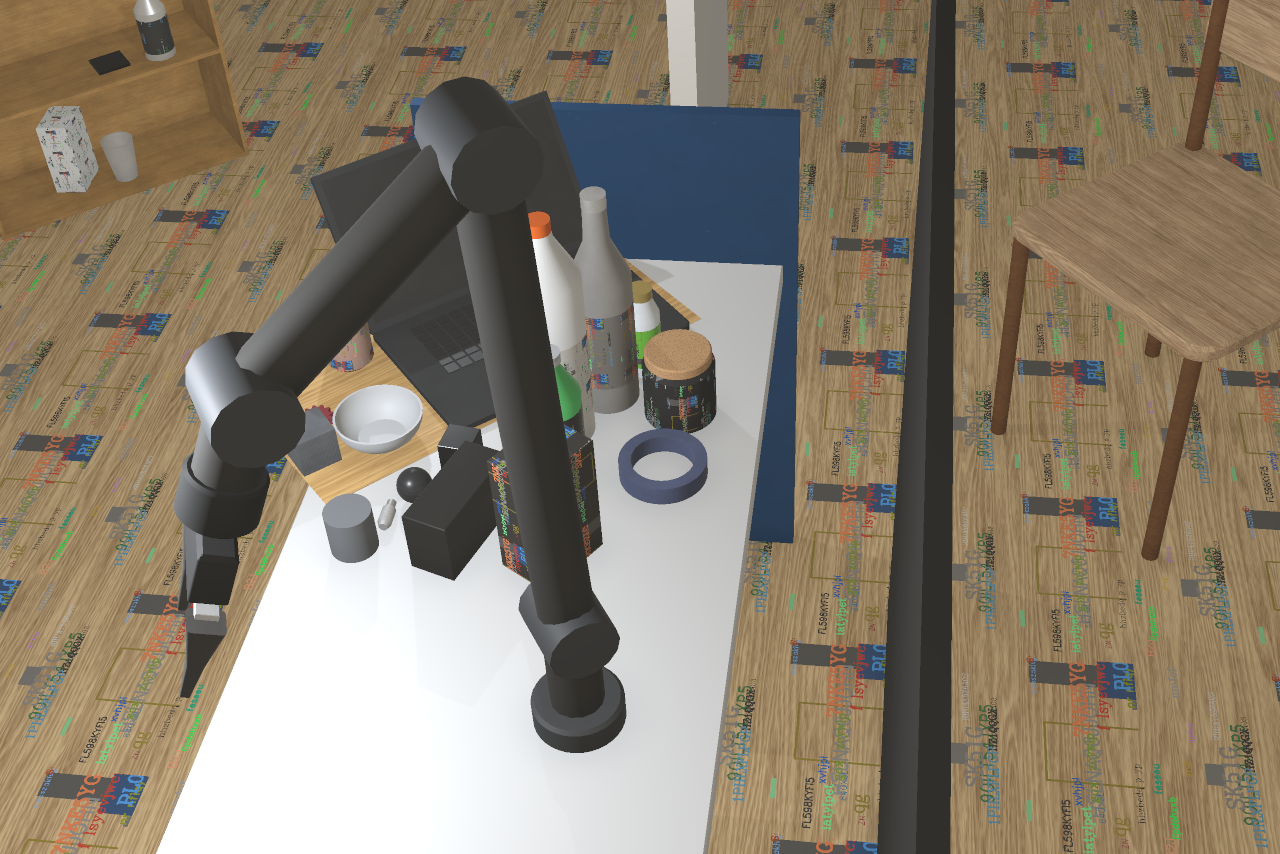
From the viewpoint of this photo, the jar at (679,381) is 2.0 m away.
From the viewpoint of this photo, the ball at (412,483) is 1.9 m away.
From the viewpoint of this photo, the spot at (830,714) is 2.6 m away.
